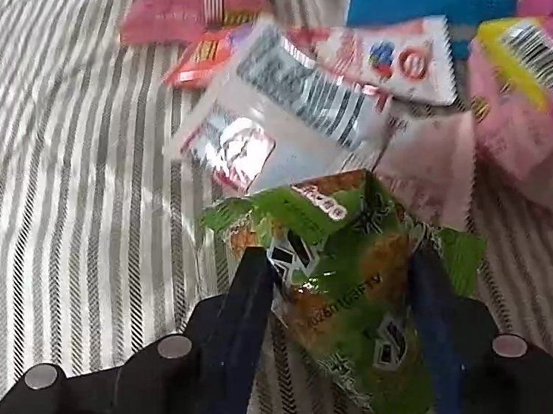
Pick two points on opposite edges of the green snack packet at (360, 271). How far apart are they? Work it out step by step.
Real size: about 4.8 cm
Edges: (292, 338), (415, 217)
Size in the image = sqrt((415 - 292)^2 + (338 - 217)^2) = 173 px
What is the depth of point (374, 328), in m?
0.113
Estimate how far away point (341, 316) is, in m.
0.111
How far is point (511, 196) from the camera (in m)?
0.182
